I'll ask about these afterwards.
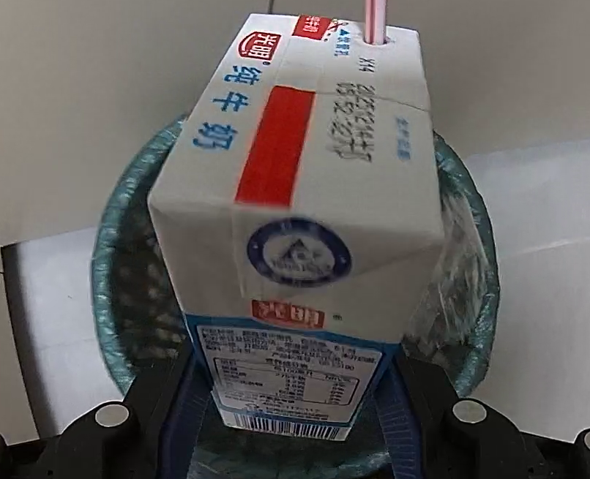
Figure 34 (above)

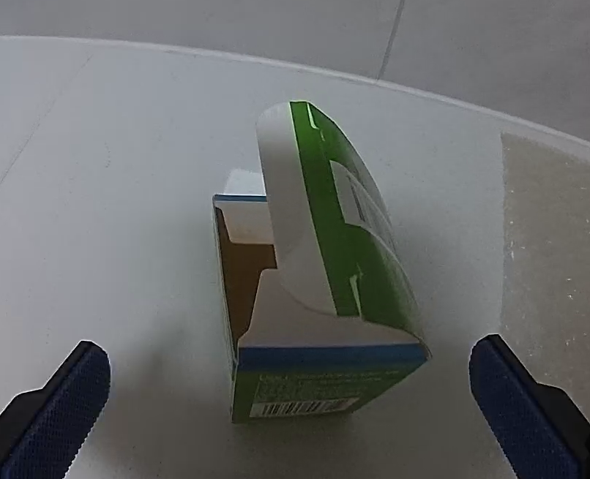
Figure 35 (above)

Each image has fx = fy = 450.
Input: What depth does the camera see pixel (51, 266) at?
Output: Roughly 0.184 metres.
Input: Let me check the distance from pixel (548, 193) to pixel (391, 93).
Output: Roughly 0.117 metres.
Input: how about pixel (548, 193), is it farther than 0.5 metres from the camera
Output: Nope.
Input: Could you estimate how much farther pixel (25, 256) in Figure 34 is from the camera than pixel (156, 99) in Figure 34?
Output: Roughly 0.415 metres.
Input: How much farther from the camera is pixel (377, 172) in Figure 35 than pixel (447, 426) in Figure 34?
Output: 0.163 metres.
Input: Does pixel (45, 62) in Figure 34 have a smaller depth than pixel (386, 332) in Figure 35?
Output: Nope.
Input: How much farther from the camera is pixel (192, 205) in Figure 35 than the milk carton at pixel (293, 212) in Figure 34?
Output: 0.155 metres.
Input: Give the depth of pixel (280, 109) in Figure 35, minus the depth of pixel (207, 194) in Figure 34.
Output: 0.037 metres.
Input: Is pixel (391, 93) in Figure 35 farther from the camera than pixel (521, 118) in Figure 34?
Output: Nope.
